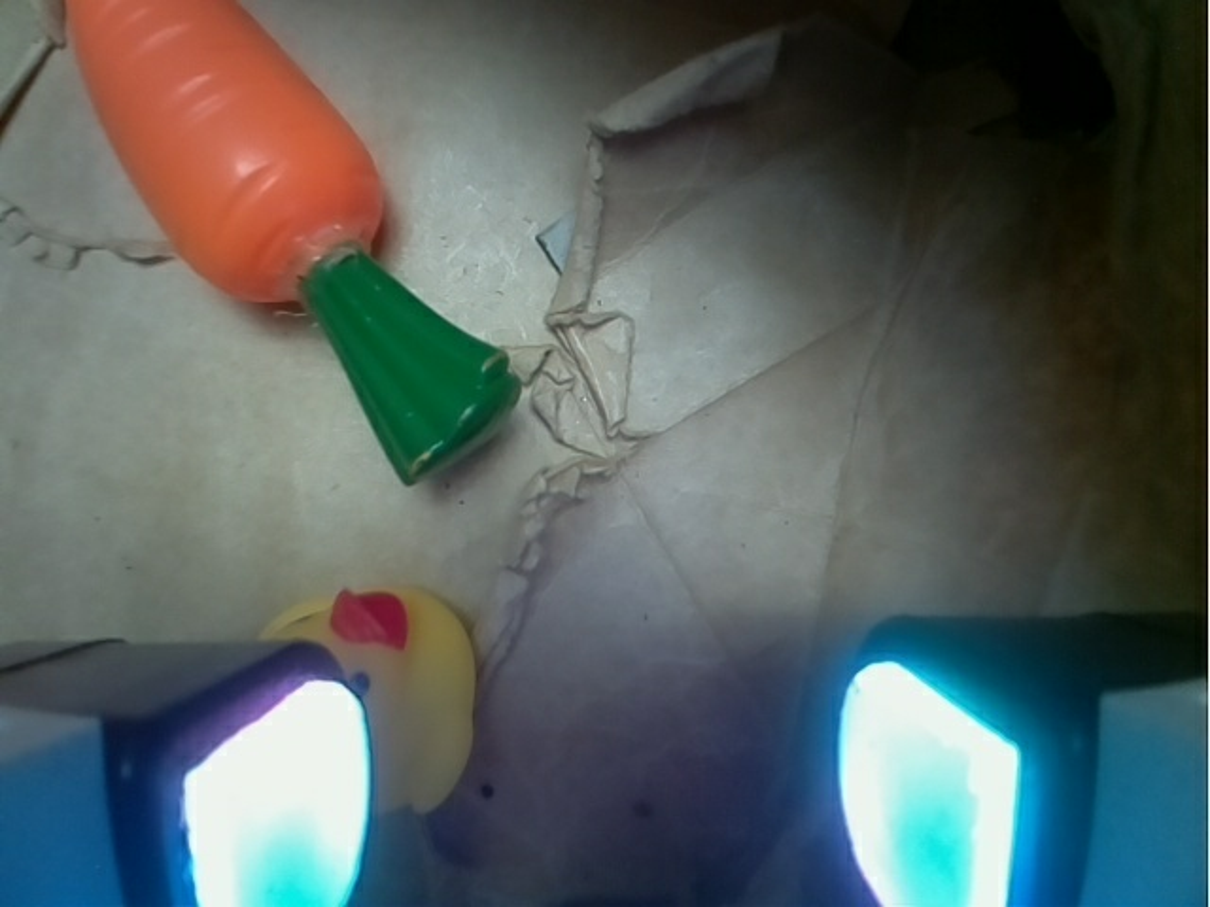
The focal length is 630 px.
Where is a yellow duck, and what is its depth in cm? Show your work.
Pixel: (388, 696)
Edge pixels: (338, 593), (460, 770)
Apparent span = √((460 - 338)² + (770 - 593)²) = 215 px
Actual span ≈ 2.9 cm
Distance from the camera = focal length × actual span / apparent span = 630 × 2.9 / 215 = 8.5 cm
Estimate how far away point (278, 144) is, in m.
0.08
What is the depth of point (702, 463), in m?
0.10
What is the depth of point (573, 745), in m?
0.10
